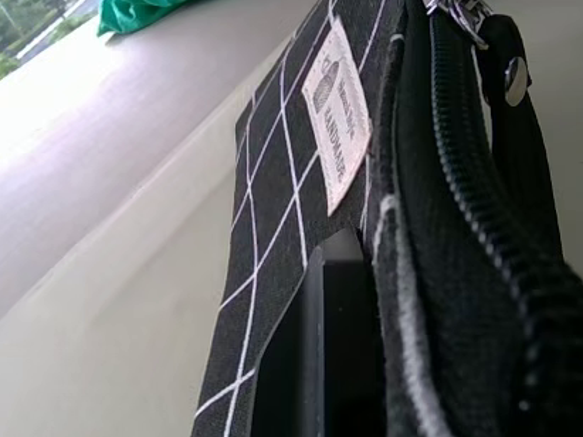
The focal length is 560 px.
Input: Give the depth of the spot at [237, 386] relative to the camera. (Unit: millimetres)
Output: 137 millimetres.
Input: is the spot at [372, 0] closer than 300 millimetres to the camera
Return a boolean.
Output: True
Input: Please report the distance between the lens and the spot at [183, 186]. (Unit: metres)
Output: 0.242 metres.
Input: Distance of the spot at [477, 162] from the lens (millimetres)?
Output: 78 millimetres.
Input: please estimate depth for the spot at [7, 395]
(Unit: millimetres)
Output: 185 millimetres.
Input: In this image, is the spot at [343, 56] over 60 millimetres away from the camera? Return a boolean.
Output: True
